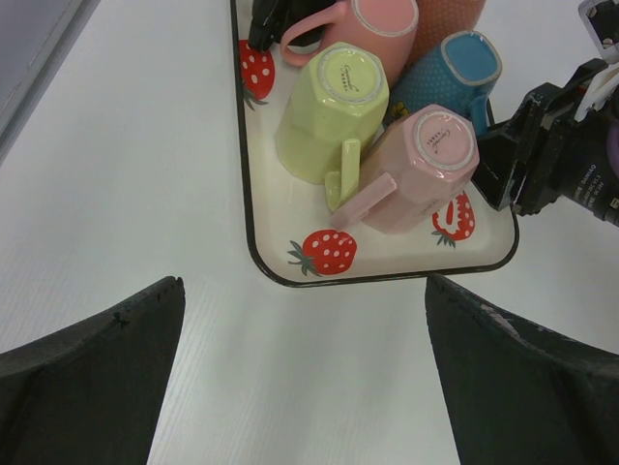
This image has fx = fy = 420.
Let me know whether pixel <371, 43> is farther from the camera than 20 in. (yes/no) No.
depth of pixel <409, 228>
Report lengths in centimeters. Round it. 39 cm from the camera.
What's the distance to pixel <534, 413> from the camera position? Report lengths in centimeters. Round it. Looks like 8 cm.
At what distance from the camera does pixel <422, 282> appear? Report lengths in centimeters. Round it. 39 cm from the camera.
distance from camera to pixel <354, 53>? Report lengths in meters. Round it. I'd say 0.31 m.
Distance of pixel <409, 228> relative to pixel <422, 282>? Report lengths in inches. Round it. My estimate is 2 in.
